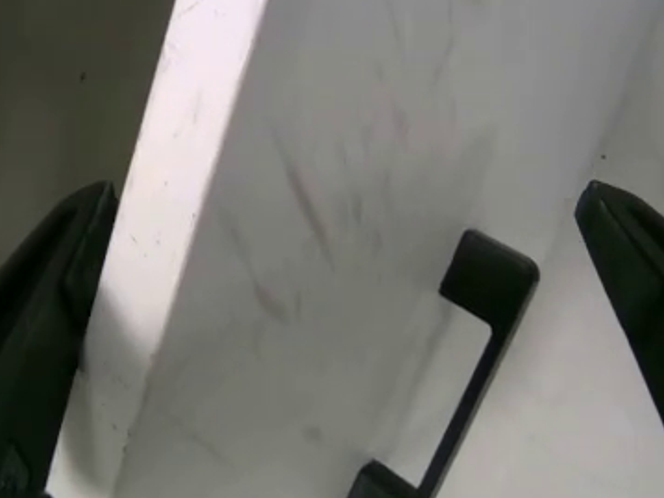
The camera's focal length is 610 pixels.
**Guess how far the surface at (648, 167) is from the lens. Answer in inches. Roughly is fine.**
20 in

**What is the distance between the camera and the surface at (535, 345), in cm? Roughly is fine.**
56 cm

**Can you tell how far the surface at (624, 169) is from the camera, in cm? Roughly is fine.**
52 cm

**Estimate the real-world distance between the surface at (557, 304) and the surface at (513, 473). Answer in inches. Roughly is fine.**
6 in

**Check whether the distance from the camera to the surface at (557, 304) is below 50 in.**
yep

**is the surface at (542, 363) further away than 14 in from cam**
yep

